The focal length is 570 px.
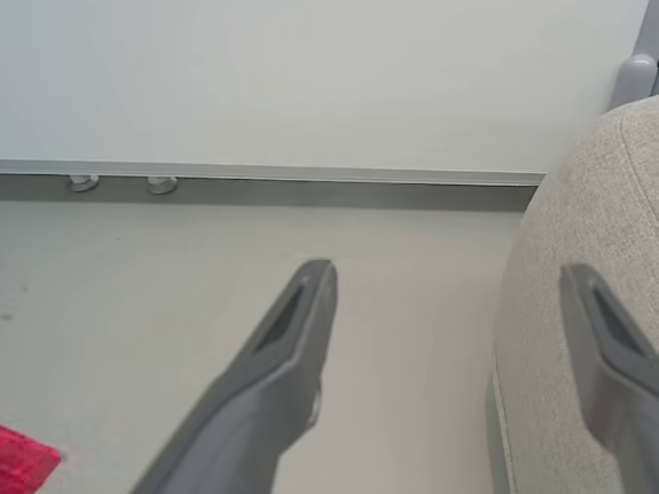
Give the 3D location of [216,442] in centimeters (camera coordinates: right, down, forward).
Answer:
(-1.4, 2.5, 7.4)

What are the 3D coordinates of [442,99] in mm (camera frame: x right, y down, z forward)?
(120, -157, 583)

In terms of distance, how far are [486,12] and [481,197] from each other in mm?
266

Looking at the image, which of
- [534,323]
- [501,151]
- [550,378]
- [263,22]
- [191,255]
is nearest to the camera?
[550,378]

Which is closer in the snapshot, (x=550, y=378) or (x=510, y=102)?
(x=550, y=378)

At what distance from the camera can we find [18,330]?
0.634 meters

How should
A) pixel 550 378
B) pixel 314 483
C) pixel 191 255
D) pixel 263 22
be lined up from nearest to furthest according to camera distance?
pixel 550 378, pixel 314 483, pixel 263 22, pixel 191 255

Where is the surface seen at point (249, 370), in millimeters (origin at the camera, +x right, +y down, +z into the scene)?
(-11, 18, 86)

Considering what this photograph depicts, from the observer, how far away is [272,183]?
772 millimetres

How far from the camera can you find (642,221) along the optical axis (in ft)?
0.782

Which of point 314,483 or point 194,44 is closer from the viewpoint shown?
point 314,483

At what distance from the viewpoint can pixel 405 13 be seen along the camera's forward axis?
0.526 m

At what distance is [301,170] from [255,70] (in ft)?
0.429

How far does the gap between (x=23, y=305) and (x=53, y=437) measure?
175 mm

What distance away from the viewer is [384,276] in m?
0.639

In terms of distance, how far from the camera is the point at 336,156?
2.141ft

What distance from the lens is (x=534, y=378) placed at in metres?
0.297

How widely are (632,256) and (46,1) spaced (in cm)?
57.0

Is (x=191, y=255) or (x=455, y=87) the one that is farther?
(x=191, y=255)

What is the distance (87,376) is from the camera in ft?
1.924

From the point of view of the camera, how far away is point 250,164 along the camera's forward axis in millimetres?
677

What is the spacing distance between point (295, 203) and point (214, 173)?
4.23 inches

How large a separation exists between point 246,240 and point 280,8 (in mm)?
276
